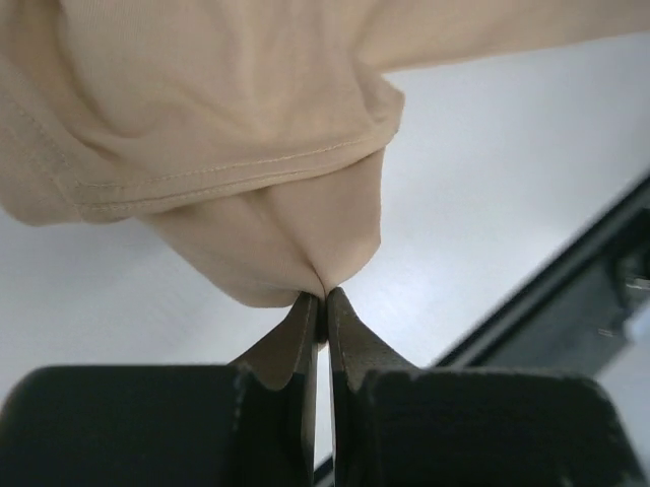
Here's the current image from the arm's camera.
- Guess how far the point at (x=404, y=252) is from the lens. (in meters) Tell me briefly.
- In camera coordinates, the point at (x=404, y=252) has a depth of 0.274 meters.
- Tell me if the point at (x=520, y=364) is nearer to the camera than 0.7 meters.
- yes
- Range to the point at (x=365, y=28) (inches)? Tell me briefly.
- In this image, the depth of the point at (x=365, y=28) is roughly 8.4 inches.
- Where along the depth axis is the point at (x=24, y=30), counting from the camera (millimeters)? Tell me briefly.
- Looking through the camera, the point at (x=24, y=30) is about 154 millimeters away.
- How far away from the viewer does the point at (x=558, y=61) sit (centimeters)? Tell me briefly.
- Along the camera's viewing axis, the point at (x=558, y=61) is 27.3 centimeters out.
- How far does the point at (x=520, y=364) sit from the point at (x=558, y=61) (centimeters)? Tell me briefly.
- The distance of the point at (x=558, y=61) from the point at (x=520, y=364) is about 25.9 centimeters.
